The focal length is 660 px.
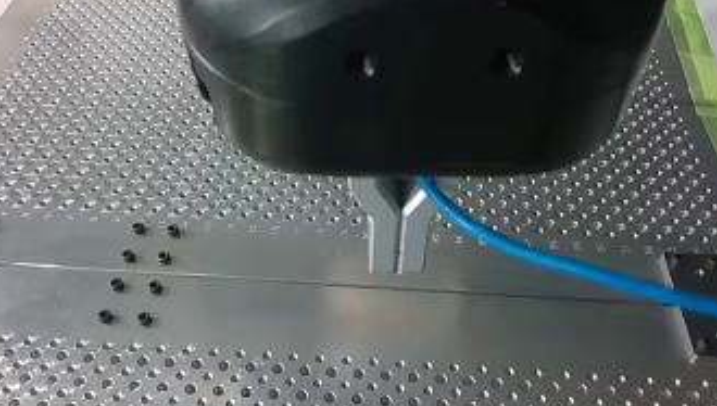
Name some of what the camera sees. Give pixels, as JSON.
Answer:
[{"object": "cable", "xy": [587, 270]}]

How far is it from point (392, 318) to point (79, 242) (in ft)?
0.897

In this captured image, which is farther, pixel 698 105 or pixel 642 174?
pixel 698 105

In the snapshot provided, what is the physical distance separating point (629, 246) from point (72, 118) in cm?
54.3

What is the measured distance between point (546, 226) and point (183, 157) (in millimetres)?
343

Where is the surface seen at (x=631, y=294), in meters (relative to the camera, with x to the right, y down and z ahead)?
(0.220, 0.074, 0.535)

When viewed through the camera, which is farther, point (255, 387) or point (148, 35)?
point (148, 35)

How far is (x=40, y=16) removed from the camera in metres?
0.792

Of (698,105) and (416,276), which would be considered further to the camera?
(698,105)

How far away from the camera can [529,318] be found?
20.35 inches

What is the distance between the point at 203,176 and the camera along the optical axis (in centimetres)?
61.5

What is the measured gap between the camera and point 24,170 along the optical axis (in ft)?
2.021

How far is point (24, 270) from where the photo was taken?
0.537m

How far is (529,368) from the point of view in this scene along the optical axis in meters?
0.487

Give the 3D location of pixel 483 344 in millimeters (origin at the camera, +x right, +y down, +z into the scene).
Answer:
(95, 107, 499)

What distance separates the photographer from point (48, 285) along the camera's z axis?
20.74 inches

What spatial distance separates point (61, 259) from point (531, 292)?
387mm

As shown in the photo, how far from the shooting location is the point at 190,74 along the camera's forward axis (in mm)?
720
